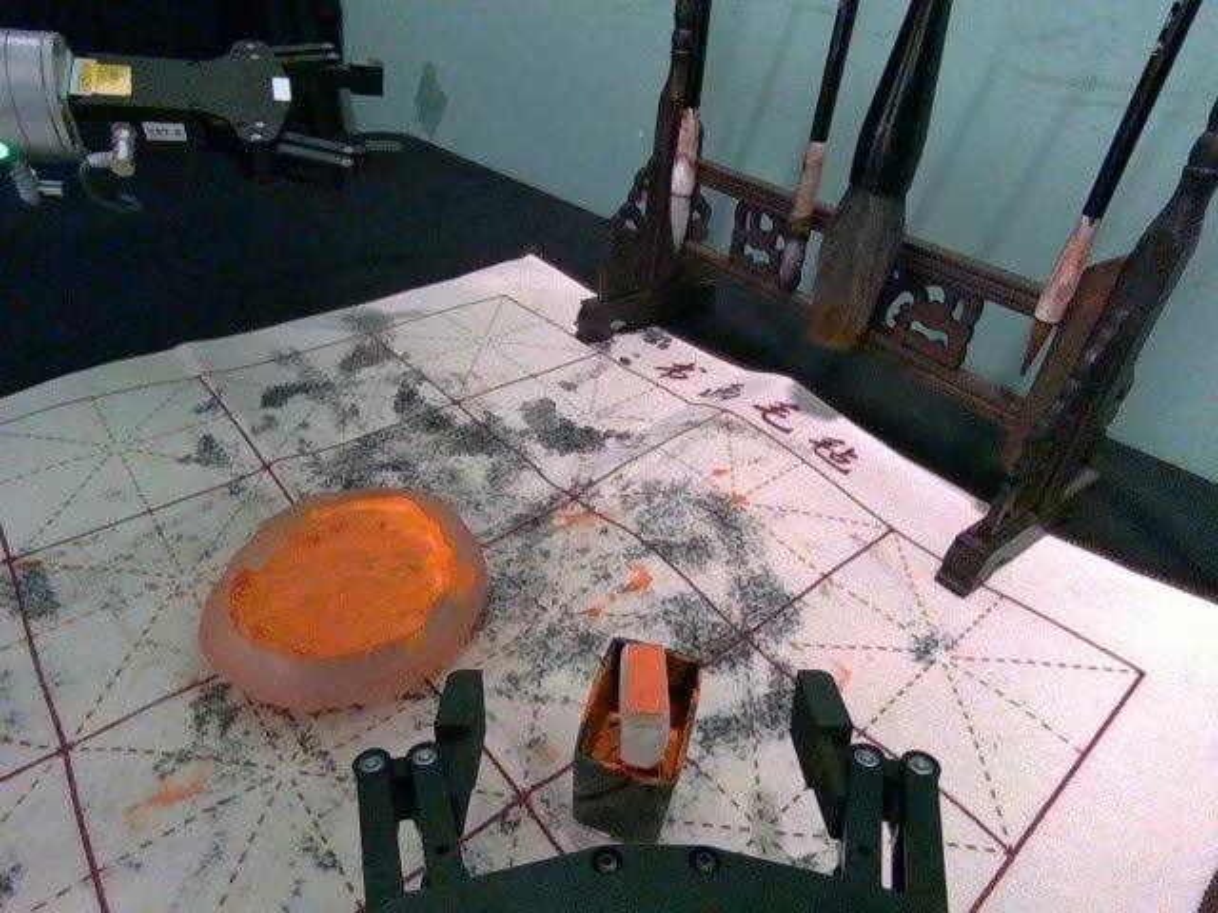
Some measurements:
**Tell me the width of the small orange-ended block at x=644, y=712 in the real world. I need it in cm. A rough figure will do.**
1

